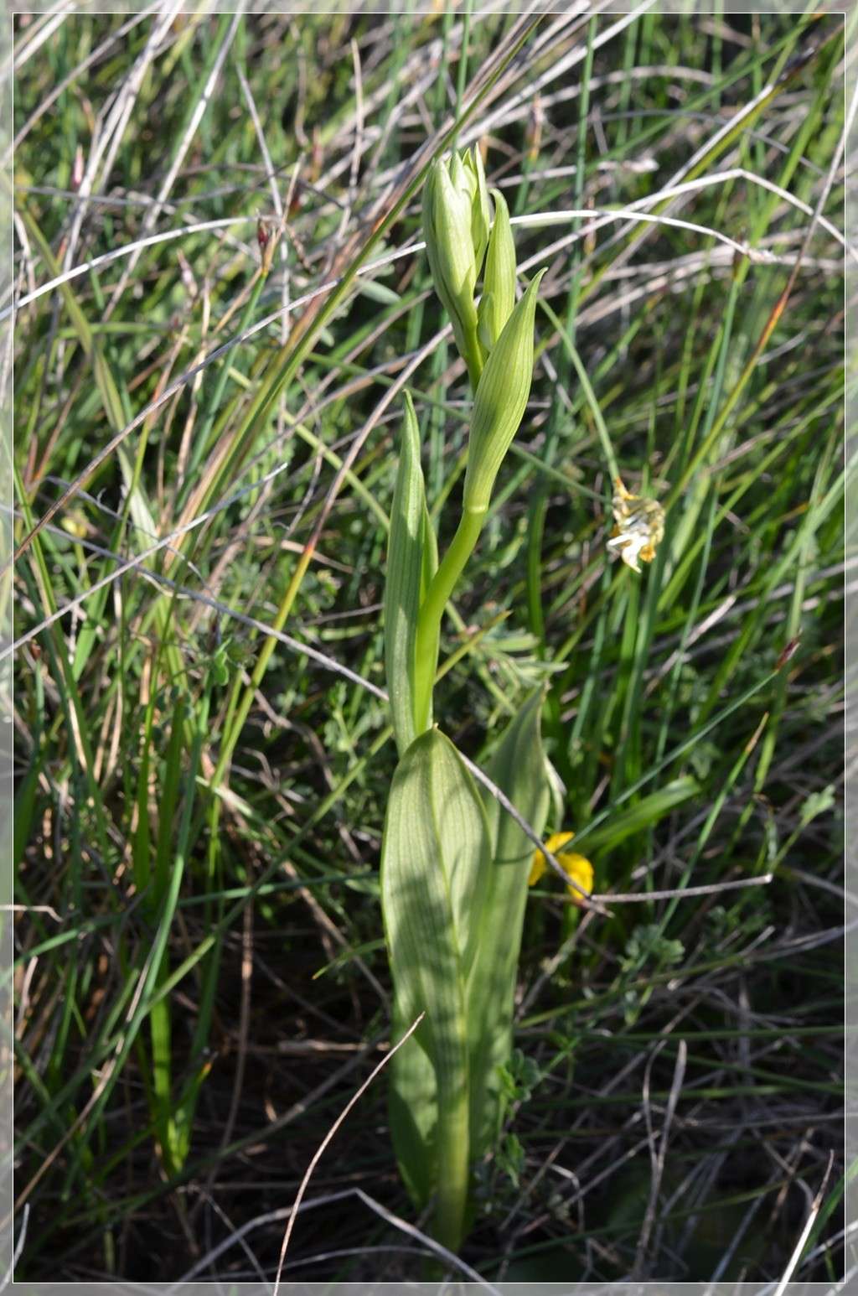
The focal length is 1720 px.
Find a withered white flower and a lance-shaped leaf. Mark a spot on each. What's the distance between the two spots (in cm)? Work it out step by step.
Withered white flower: pixel (635, 526), depth ≈ 37.5 cm
Lance-shaped leaf: pixel (436, 951), depth ≈ 34.7 cm
Difference in the image plane ≈ 9.8 cm
Depth difference = 37.5 - 34.7 = 2.8 cm
Distance = √(difference in the image plane² + depth difference²) = √(9.8² + 2.8²) = 10.2 cm
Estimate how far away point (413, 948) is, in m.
0.347
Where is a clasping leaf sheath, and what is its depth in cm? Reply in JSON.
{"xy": [499, 399], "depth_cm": 29.6}
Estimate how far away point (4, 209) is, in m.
0.427
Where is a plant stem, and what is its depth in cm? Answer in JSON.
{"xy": [438, 609], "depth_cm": 32.2}
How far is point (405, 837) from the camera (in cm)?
33.7
